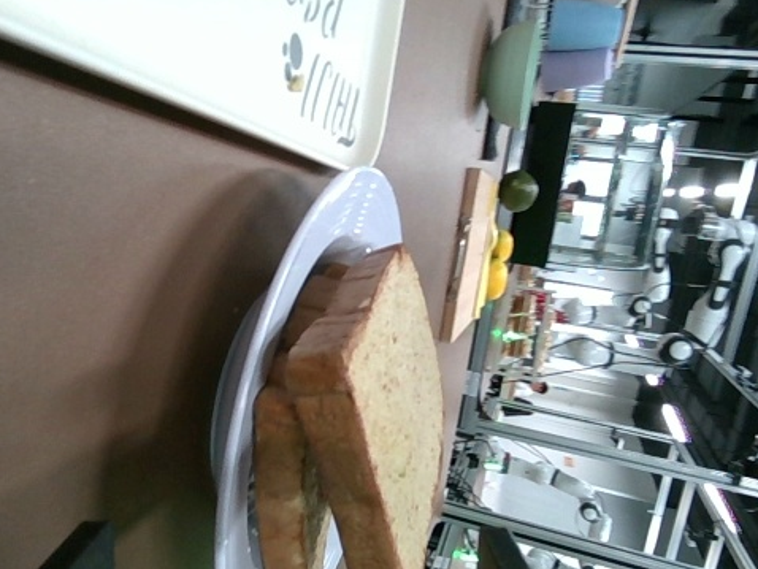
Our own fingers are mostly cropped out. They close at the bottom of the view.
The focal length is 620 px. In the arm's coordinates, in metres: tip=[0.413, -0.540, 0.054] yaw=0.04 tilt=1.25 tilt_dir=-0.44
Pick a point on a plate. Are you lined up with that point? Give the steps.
Plate: at (238, 416)
Going straight down, the gripper lands at: (101, 498)
Gap right in the picture ≈ 0.030 m
Gap up in the picture ≈ 0.018 m
Picture right, in the arm's axes = (cos(yaw), sin(yaw)) = (cos(0.04), sin(0.04)) = (0.999, 0.040)
Picture up, in the arm's axes = (-sin(yaw), cos(yaw)) = (-0.040, 0.999)
Move = gap right × picture right + gap up × picture up = 0.030 × (0.999, 0.040) + 0.018 × (-0.040, 0.999) = (0.029, 0.019) m
Goal = tip + move = (0.413, -0.540) + (0.029, 0.019) = (0.442, -0.521) m
Distance to move = √(0.029² + 0.019²) = 0.035 m
Lined up (within 0.02 m)? 0.035 ≥ 0.02, so no
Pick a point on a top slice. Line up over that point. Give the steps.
Top slice: at (378, 431)
Going straight down, the gripper lands at: (101, 498)
Gap right in the picture ≈ 0.056 m
Gap up in the picture ≈ 0.001 m
Picture right, in the arm's axes = (cos(yaw), sin(yaw)) = (cos(0.04), sin(0.04)) = (0.999, 0.040)
Picture up, in the arm's axes = (-sin(yaw), cos(yaw)) = (-0.040, 0.999)
Move = gap right × picture right + gap up × picture up = 0.056 × (0.999, 0.040) + 0.001 × (-0.040, 0.999) = (0.056, 0.003) m
Goal = tip + move = (0.413, -0.540) + (0.056, 0.003) = (0.469, -0.537) m
Distance to move = √(0.056² + 0.003²) = 0.056 m
Lined up before moving (within 0.02 m)? 0.056 ≥ 0.02, so no
